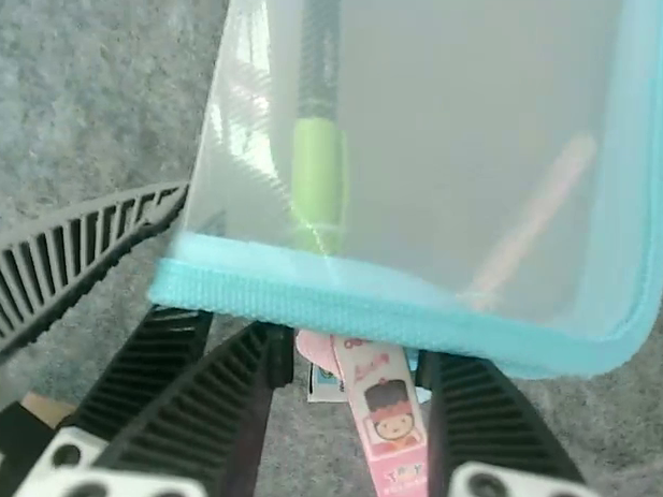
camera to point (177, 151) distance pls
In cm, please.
Roughly 20.9 centimetres.
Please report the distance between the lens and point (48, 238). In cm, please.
It's roughly 13.2 centimetres from the lens.
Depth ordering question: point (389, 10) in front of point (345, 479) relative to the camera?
yes
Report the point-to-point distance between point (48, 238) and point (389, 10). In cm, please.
approx 12.8 centimetres
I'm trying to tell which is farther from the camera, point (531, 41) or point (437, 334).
Looks like point (531, 41).
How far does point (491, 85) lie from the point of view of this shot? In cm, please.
16.2 centimetres.
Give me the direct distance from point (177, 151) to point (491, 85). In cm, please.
About 12.9 centimetres apart.
